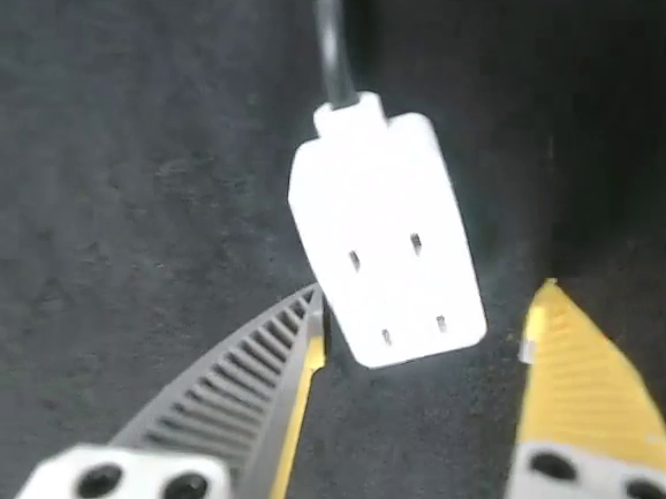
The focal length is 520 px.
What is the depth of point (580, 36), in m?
0.097
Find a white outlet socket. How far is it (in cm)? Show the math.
Pixel: (386, 250)
Opposite edges: (316, 15), (419, 357)
Span in the image = √((419 − 316)² + (357 − 15)²) = 357 px
Actual span ≈ 7.2 cm
Depth = focal length × actual span ÷ span in the image = 520 × 7.2 ÷ 357 = 10.5 cm
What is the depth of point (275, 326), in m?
0.109
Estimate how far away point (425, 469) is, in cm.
16.4
